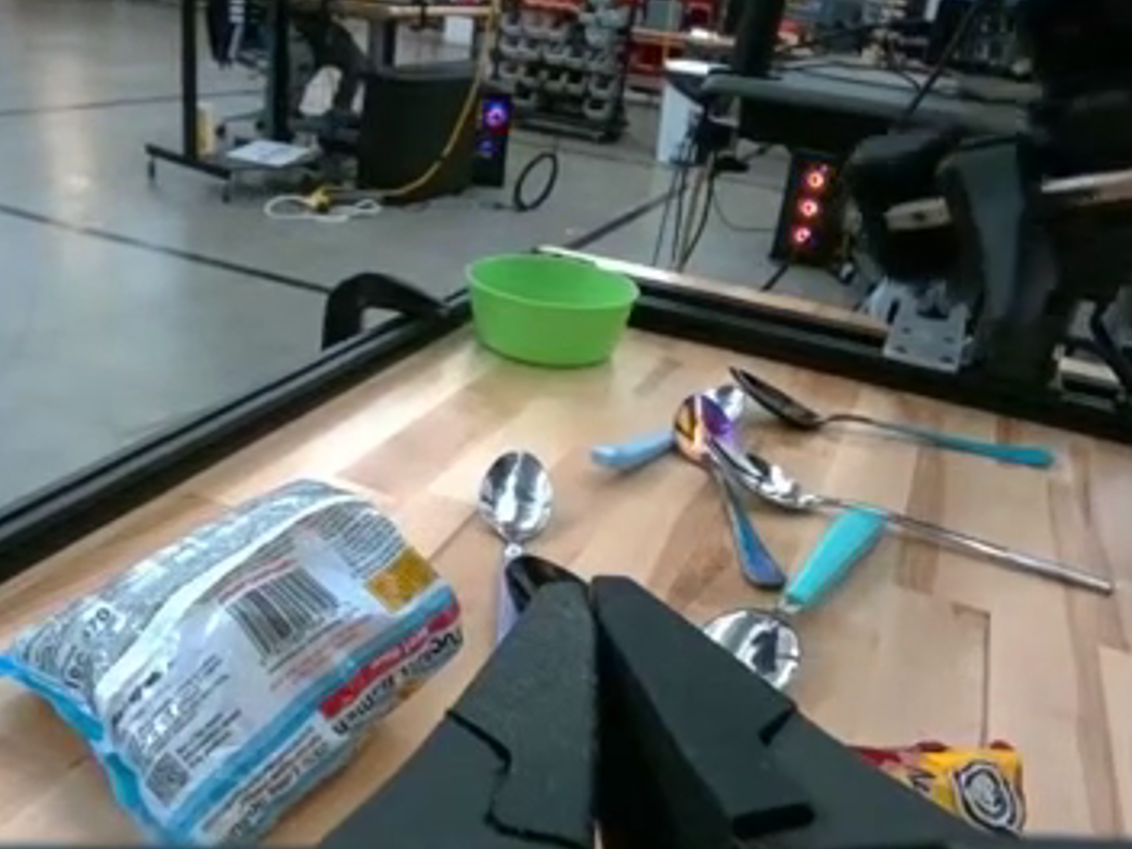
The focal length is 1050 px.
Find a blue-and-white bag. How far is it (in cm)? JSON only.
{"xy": [236, 654], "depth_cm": 30.1}
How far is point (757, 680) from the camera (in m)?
0.080
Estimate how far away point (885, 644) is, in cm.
43.5
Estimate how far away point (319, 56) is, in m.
4.279
